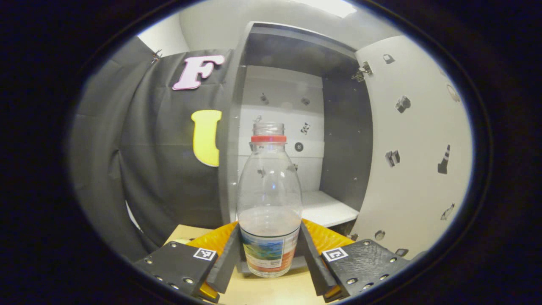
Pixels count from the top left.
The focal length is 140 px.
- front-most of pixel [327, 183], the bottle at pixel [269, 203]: bottle at pixel [269, 203]
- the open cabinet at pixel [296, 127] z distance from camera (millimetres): 559
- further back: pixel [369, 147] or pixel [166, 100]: pixel [166, 100]
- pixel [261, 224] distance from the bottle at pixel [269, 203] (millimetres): 23
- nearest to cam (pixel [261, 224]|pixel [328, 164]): pixel [261, 224]
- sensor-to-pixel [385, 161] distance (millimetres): 251
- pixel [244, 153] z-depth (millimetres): 524
